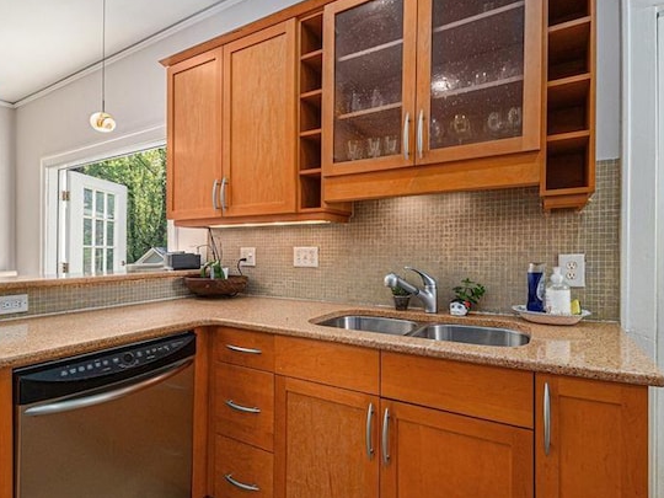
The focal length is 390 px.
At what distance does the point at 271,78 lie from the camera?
195 centimetres

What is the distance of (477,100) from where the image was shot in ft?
4.91

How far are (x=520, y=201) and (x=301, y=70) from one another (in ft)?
3.86

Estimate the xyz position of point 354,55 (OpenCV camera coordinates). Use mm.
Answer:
(101, -866, 1745)

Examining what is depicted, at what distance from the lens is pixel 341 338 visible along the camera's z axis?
1.31 metres

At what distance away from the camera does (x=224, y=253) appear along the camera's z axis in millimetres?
2517

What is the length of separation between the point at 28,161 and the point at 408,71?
4.20 m

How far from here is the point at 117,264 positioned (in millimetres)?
3858

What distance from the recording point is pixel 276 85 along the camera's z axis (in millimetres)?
1936

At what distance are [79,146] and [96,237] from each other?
0.88 meters

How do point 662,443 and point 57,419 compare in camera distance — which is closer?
point 57,419

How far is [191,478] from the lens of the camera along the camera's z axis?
159 centimetres

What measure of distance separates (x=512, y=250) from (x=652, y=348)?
566mm

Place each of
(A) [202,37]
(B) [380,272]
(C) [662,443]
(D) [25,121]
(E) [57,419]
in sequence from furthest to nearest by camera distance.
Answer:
(D) [25,121], (A) [202,37], (B) [380,272], (C) [662,443], (E) [57,419]

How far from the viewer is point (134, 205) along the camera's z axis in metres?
3.94

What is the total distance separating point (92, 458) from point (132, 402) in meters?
0.19

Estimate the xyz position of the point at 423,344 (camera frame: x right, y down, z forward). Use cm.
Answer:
(28, 29, 120)

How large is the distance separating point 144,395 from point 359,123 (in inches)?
55.4

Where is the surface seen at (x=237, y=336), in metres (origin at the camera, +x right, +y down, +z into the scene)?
(-0.38, 0.35, 1.59)

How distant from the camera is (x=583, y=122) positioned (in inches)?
59.0

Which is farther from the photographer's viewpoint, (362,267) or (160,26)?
(160,26)

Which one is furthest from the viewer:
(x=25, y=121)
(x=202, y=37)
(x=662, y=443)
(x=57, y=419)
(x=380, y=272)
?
(x=25, y=121)

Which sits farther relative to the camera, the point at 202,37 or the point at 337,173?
the point at 202,37
